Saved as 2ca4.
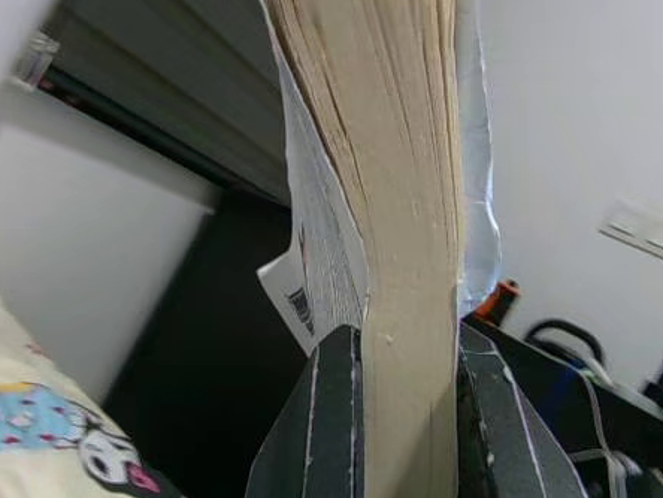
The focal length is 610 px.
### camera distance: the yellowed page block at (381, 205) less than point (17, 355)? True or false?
true

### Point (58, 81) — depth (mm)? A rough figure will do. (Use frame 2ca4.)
945

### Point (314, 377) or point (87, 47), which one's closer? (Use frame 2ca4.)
point (314, 377)

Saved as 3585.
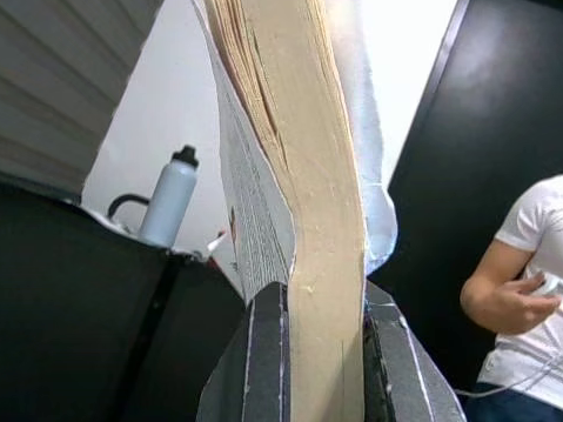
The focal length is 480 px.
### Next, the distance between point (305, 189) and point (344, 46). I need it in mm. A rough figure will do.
31

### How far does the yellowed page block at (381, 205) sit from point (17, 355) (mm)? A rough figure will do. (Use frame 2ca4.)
1017

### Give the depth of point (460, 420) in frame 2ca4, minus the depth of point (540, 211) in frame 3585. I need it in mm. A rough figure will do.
-930

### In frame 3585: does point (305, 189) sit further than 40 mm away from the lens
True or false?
true

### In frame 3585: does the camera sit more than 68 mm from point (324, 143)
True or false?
true

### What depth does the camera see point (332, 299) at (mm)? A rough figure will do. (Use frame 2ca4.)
115

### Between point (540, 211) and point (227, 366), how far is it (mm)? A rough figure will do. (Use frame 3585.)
1094

